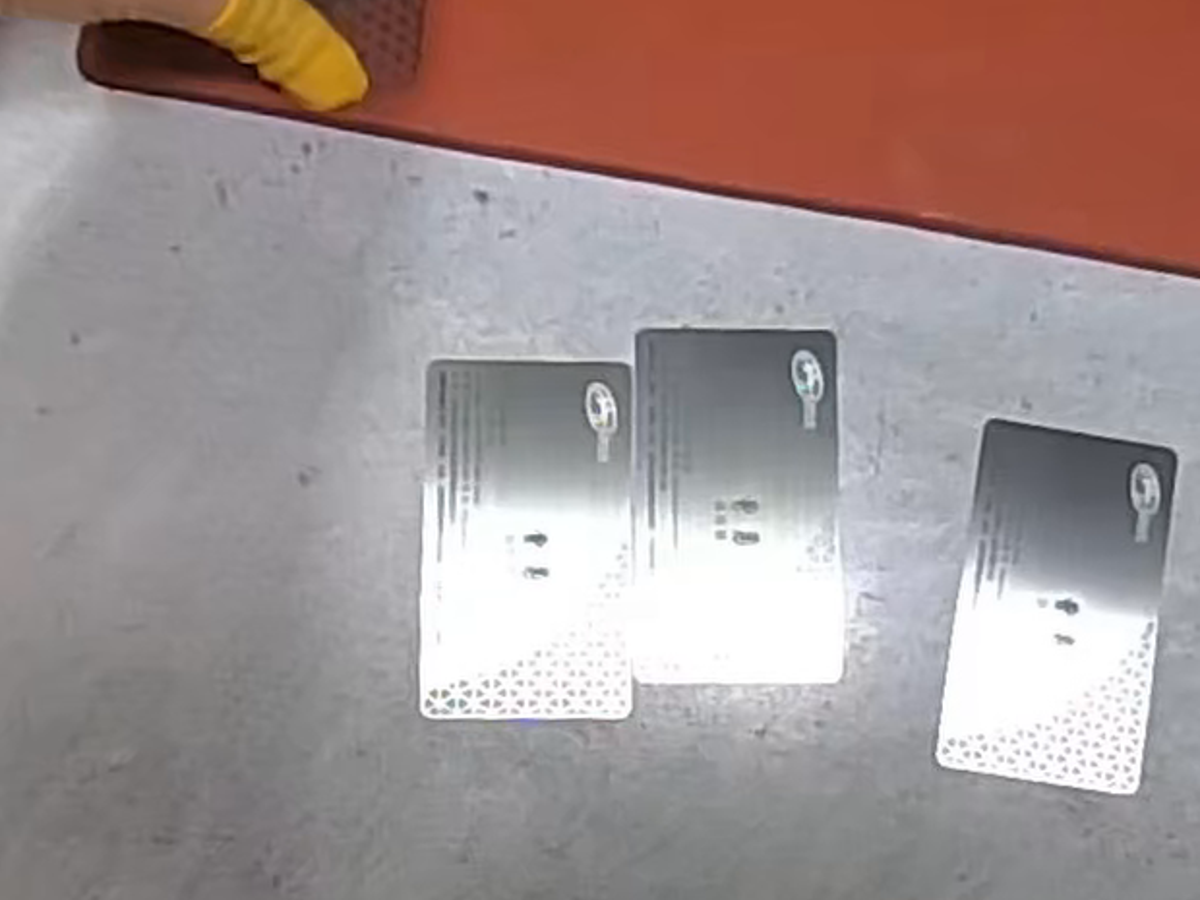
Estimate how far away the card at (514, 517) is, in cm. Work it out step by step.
Opposite edges: (527, 361), (525, 721)
Actual span ≈ 8.8 cm
Span in pixels = √((527 - 525)² + (721 - 361)²) = 360 px
Focal length ≈ 1360 px
Distance from the camera = focal length × actual span / span in pixels = 1360 × 8.8 / 360 = 33.2 cm
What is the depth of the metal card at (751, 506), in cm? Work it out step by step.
Opposite edges: (739, 329), (737, 687)
Actual span ≈ 8.8 cm
Span in pixels = √((739 - 737)² + (687 - 329)²) = 358 px
Distance from the camera = focal length × actual span / span in pixels = 1360 × 8.8 / 358 = 33.4 cm
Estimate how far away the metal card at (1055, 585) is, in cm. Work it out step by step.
Opposite edges: (1085, 434), (1036, 784)
Actual span ≈ 8.8 cm
Span in pixels = √((1085 - 1036)² + (784 - 434)²) = 353 px
Distance from the camera = focal length × actual span / span in pixels = 1360 × 8.8 / 353 = 33.9 cm
